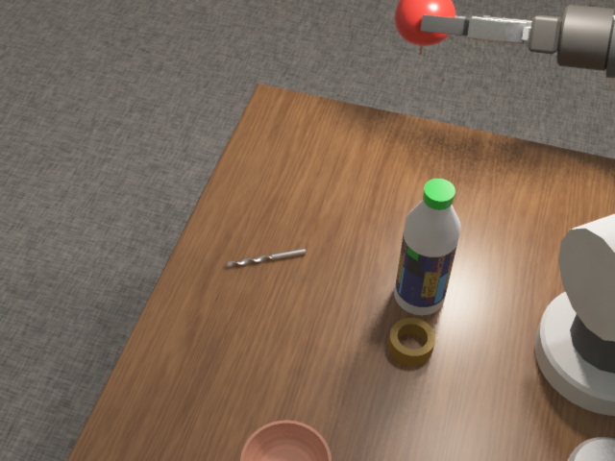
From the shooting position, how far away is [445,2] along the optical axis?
1.073m

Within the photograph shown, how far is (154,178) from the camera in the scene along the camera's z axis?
6.410ft

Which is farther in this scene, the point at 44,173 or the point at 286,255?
the point at 44,173

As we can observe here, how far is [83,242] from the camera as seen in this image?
72.24 inches

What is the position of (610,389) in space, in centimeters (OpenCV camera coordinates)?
(30.1, 15.8, 89.3)

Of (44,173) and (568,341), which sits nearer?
(568,341)

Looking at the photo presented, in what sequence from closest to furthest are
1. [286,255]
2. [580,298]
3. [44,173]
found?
[580,298]
[286,255]
[44,173]

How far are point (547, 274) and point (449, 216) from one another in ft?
0.672

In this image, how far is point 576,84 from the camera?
7.136 ft

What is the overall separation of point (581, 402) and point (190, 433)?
394 millimetres

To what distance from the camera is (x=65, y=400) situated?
1.601m

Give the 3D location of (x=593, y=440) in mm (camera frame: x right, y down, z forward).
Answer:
(246, 181, 776)

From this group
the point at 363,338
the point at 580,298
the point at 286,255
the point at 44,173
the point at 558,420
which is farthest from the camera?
the point at 44,173

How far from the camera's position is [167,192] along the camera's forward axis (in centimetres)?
192.7

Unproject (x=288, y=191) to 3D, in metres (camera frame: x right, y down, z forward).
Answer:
(-0.023, -0.048, 1.104)

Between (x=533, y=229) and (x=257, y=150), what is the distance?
0.357 metres

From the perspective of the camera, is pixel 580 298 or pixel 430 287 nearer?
pixel 580 298

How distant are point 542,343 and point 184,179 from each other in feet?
3.825

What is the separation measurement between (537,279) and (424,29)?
0.319m

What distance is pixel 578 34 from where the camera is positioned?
3.326 ft

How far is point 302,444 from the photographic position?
0.877 meters

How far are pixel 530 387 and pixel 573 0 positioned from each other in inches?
67.80

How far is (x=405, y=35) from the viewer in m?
1.090
